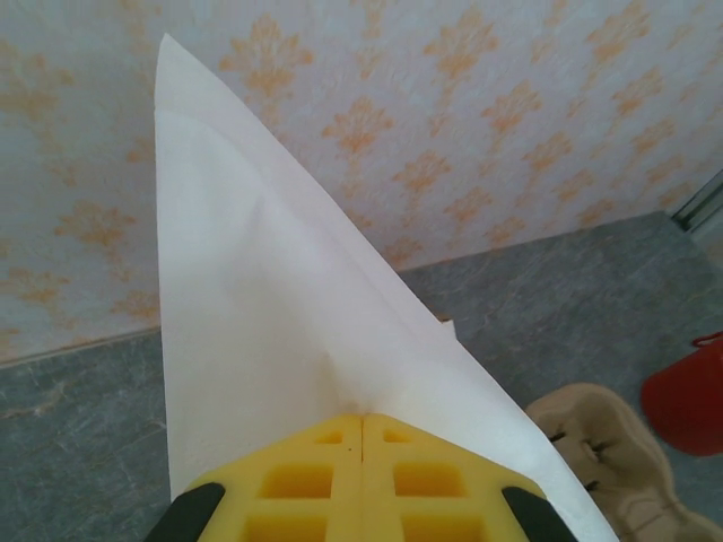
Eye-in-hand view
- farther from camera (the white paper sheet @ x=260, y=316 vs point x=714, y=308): point x=714, y=308
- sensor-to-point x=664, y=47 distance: 38.6 cm
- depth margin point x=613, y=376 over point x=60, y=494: 11.9 cm
